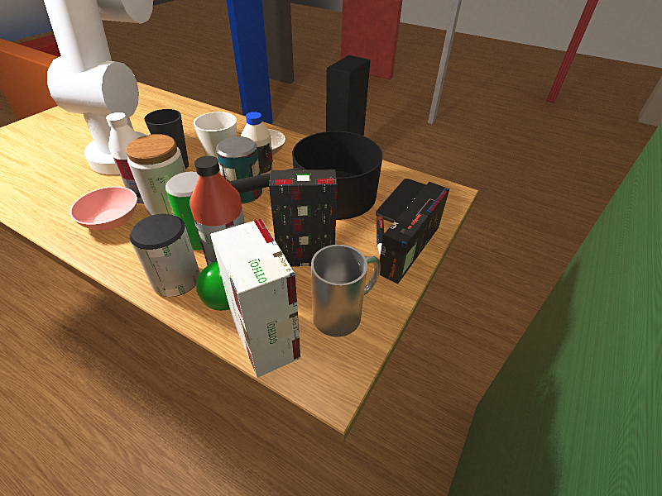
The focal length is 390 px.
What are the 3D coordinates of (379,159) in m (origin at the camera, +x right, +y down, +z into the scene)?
(0.093, -0.171, 0.744)

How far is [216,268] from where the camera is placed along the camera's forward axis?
0.54 meters

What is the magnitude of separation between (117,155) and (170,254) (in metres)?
0.28

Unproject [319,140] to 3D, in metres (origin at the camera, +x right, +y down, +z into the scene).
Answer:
(-0.024, -0.219, 0.791)

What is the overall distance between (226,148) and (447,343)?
112.8cm

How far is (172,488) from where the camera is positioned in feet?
3.63

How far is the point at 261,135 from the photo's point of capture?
2.508 ft

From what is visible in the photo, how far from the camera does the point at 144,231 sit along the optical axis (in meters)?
0.54

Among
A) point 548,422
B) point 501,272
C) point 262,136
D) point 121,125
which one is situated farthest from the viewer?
point 501,272

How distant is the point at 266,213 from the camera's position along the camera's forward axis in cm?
74.4

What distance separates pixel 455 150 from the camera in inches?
98.21

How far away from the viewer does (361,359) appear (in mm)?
526

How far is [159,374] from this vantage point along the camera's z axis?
4.435 feet

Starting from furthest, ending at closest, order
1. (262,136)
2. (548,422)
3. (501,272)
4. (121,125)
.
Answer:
1. (501,272)
2. (262,136)
3. (121,125)
4. (548,422)

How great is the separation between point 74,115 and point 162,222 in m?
0.71

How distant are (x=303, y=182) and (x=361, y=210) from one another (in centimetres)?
22.3

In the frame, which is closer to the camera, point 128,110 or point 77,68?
point 77,68

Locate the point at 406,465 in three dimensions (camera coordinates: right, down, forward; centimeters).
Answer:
(22.7, 65.2, 116.0)

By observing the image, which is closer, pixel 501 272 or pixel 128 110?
pixel 128 110

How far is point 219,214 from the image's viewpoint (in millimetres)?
524

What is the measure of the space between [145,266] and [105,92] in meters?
0.39

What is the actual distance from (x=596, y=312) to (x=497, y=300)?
1159 millimetres
